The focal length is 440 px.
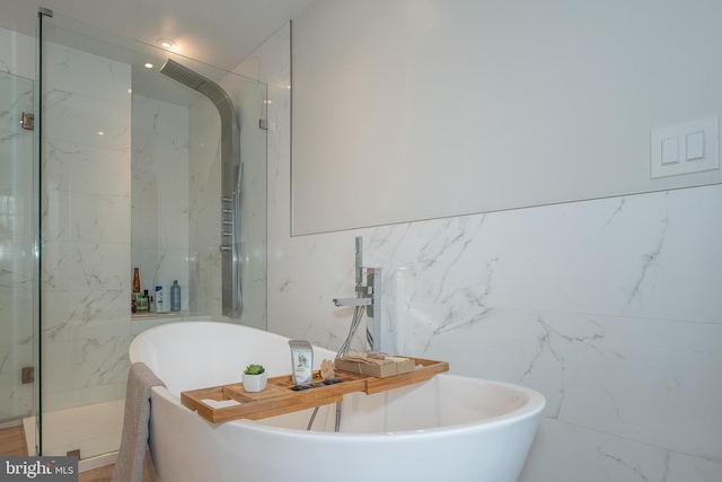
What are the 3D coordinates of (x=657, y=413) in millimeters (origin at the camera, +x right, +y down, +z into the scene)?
(714, 416, 1053)

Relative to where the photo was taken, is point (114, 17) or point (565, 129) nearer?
point (565, 129)

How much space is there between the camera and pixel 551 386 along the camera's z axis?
125cm

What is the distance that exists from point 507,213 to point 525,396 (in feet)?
1.90

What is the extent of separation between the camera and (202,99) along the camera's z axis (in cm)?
261

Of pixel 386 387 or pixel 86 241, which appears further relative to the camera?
pixel 86 241

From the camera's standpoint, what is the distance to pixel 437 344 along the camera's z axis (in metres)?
1.57

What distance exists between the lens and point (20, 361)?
264 centimetres

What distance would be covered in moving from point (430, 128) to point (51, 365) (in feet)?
6.36

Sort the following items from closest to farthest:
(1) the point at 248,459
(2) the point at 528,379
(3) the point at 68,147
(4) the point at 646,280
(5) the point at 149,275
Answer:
(1) the point at 248,459 < (4) the point at 646,280 < (2) the point at 528,379 < (3) the point at 68,147 < (5) the point at 149,275

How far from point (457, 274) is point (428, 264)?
0.14 meters

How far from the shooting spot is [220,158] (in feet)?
8.65

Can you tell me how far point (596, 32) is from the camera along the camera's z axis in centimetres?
120

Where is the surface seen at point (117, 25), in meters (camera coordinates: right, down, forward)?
(-1.44, -1.28, 2.59)

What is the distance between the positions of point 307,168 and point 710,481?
6.37ft

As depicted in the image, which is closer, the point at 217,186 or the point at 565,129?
the point at 565,129

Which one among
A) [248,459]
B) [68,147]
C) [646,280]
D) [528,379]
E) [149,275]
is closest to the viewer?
[248,459]

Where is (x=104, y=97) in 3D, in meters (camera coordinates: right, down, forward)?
(-1.29, -0.72, 2.19)

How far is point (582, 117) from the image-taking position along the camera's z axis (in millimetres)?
1211

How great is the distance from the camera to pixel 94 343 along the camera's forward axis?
2094 mm

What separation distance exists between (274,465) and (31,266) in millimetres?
2649

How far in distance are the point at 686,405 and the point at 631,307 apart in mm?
243

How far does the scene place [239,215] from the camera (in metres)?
2.58
